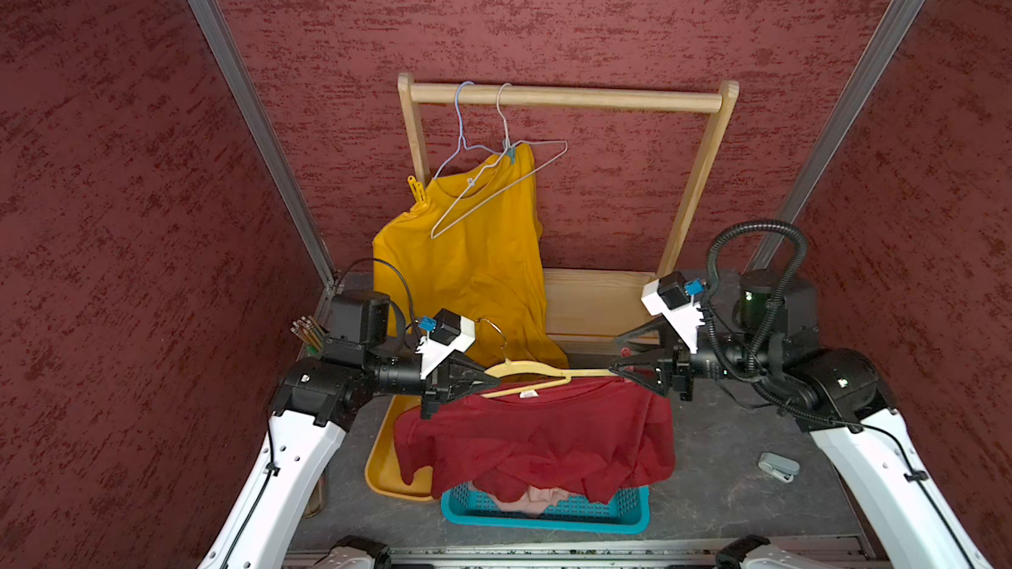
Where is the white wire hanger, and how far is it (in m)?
(526, 175), 0.914 m
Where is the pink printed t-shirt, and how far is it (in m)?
(535, 501), 0.808 m
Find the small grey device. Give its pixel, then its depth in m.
(771, 465), 0.878 m
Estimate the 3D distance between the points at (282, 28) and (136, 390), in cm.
65.8
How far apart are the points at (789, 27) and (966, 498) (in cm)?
82.6
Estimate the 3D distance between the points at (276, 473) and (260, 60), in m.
0.801
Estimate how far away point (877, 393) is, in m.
0.423
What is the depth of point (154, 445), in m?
0.676
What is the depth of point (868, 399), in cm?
41.9
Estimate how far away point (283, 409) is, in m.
0.454
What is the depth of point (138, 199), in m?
0.645
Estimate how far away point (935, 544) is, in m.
0.376
